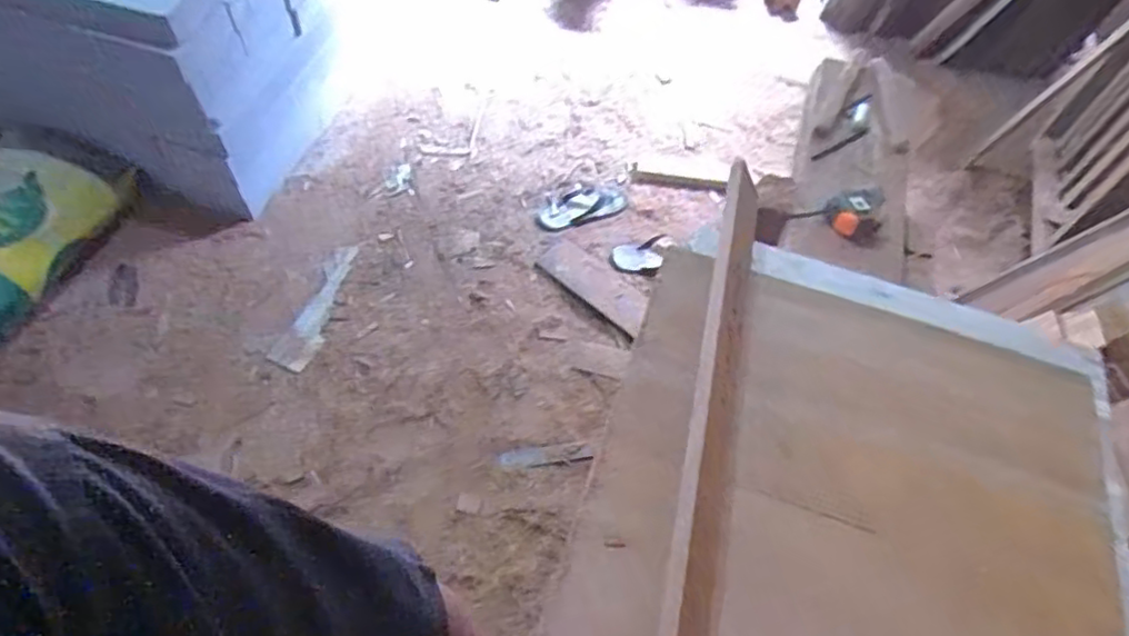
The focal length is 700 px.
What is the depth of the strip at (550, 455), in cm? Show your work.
Opposite edges: (497, 461), (592, 450)
True size: about 21.9 cm
Size in pixels = sqrt((592 - 497)^2 + (461 - 450)^2) = 96 px
Depth = focal length * true size / size in pixels = 700 * 21.9 / 96 = 159.7 cm
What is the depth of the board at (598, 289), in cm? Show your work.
Opposite edges: (546, 250), (642, 322)
True size: about 32.7 cm
Size in pixels = sqrt((642 - 546)^2 + (322 - 250)^2) = 120 px
Depth = focal length * true size / size in pixels = 700 * 32.7 / 120 = 190.8 cm
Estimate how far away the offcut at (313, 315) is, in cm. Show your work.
Opposite edges: (358, 247), (276, 365)
True size: about 35.1 cm
Size in pixels = sqrt((358 - 276)^2 + (365 - 247)^2) = 144 px
Depth = focal length * true size / size in pixels = 700 * 35.1 / 144 = 170.6 cm
